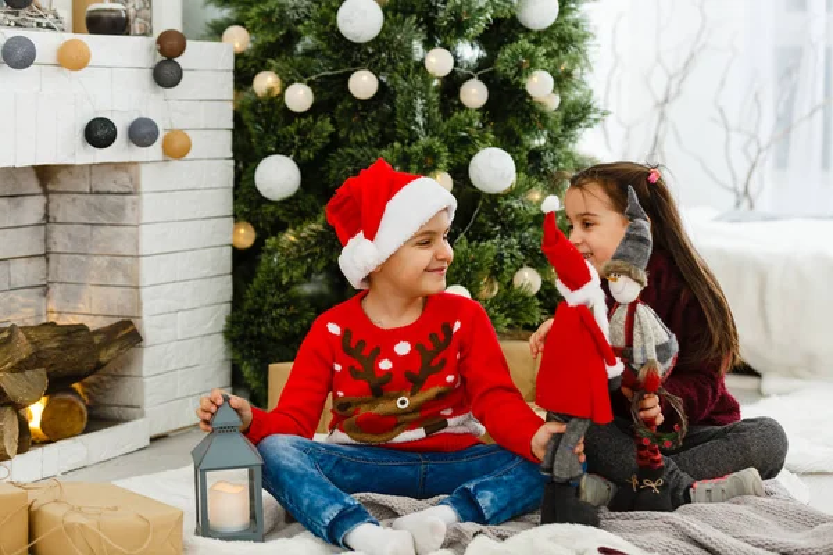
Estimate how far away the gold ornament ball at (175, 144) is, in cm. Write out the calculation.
Edges: (161, 144), (192, 144)
Real size ≈ 7.0 cm
Size in pixels = 192 - 161 = 31 px
Focal length ≈ 1200 px
Depth = focal length × real size / size in pixels = 1200 × 7.0 / 31 = 271.0 cm
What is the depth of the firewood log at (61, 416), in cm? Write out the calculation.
Edges: (64, 390), (64, 439)
Real size ≈ 10.7 cm
Size in pixels = 439 - 390 = 49 px
Depth = focal length × real size / size in pixels = 1200 × 10.7 / 49 = 262.0 cm
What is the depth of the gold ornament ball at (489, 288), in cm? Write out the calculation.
Edges: (488, 276), (488, 299)
Real size ≈ 5.4 cm
Size in pixels = 299 - 276 = 23 px
Depth = focal length × real size / size in pixels = 1200 × 5.4 / 23 = 281.7 cm
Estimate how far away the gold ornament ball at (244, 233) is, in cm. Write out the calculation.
Edges: (242, 220), (242, 250)
Real size ≈ 7.3 cm
Size in pixels = 250 - 220 = 30 px
Depth = focal length × real size / size in pixels = 1200 × 7.3 / 30 = 292.0 cm
